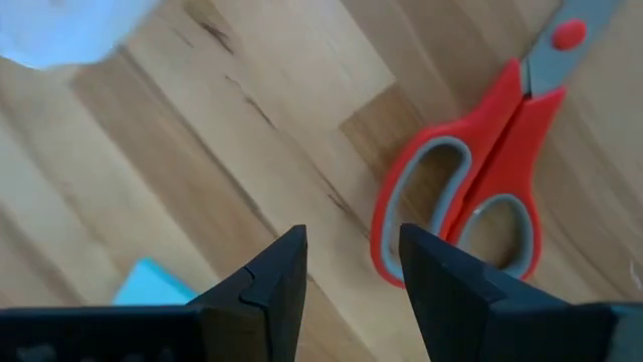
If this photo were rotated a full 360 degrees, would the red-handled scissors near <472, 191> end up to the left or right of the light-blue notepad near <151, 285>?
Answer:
right
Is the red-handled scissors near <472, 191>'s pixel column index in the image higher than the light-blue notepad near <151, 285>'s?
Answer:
yes
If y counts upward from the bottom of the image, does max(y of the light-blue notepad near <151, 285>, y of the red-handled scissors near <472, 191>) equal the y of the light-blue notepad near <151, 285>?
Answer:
no
